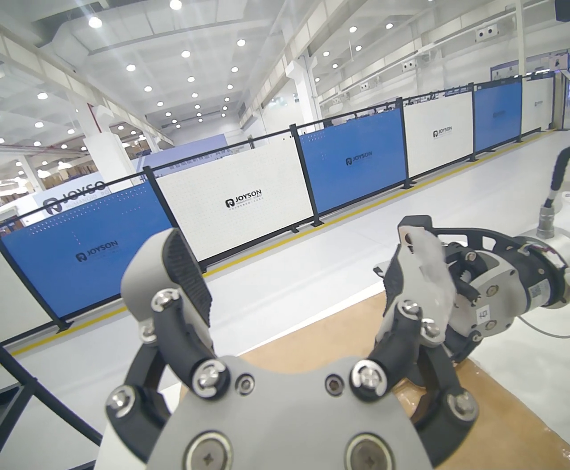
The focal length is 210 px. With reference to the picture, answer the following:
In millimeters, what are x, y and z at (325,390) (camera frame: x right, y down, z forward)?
(9, 42, 56)

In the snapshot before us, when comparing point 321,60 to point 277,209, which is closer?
point 277,209

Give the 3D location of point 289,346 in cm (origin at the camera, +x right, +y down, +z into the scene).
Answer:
(-0.1, 14.3, 27.1)

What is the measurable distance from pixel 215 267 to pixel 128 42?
434.8 centimetres

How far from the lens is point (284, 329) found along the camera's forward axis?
1.301m

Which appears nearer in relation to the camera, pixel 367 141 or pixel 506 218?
pixel 506 218

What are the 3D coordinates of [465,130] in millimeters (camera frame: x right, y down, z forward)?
(2596, -1561, 3002)

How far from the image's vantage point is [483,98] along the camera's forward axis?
9.474 ft

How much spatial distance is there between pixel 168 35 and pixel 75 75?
181.5 centimetres

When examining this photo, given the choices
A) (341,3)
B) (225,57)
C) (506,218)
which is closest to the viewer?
(506,218)

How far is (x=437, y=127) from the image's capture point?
2.832 metres

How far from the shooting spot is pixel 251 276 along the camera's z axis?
1.984 m

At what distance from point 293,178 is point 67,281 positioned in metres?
2.479

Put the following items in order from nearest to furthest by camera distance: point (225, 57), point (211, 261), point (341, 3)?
point (211, 261) → point (341, 3) → point (225, 57)

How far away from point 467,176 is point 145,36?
565.0cm

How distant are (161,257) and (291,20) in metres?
5.936

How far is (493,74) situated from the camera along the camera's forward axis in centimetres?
385.9

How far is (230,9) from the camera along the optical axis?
352.0cm

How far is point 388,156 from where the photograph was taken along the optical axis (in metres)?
2.733

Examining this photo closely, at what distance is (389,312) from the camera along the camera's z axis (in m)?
0.087

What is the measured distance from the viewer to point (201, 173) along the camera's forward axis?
2.075 meters

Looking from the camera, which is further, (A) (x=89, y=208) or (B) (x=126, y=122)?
(B) (x=126, y=122)

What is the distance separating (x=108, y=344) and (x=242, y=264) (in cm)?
127.0
